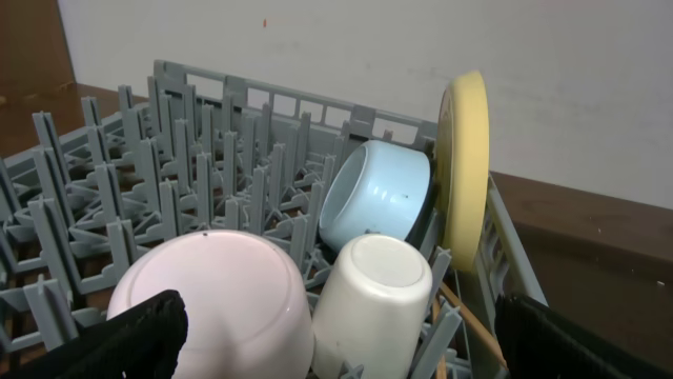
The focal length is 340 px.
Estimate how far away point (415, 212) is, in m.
0.252
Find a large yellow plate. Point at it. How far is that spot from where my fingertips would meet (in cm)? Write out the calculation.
Where the fingertips would meet: at (335, 311), depth ~ 9.5 cm
Large yellow plate: at (461, 175), depth ~ 24.3 cm
Ahead = object depth - fingertip depth = 24.3 - 9.5 = 14.8 cm
Right of the fingertips ~ 8.8 cm
Down from the fingertips ~ -4.4 cm
Total distance = sqrt(ahead**2 + right**2 + down**2) = sqrt(14.8**2 + 8.8**2 + (-4.4)**2) = 17.8 cm
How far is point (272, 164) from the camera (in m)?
0.349
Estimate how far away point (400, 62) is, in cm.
54.7
